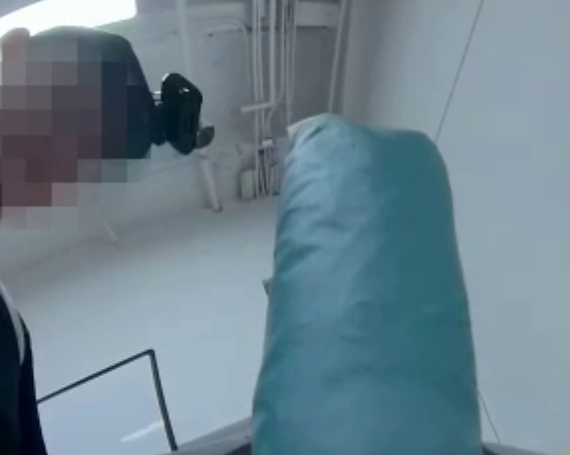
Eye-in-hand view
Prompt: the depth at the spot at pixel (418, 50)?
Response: It's 55in away.

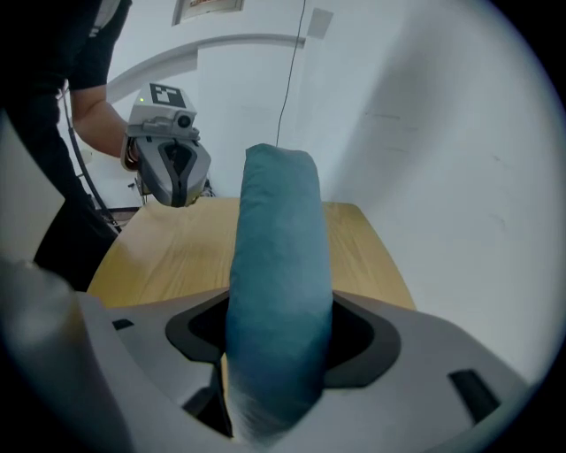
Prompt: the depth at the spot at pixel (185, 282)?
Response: It's 7in away.

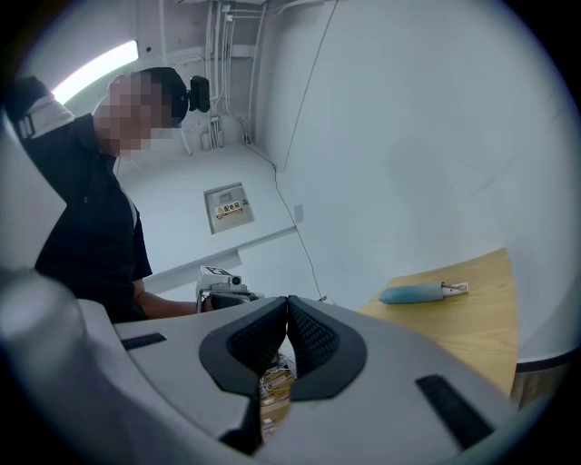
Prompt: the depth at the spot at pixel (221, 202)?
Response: It's 57in away.

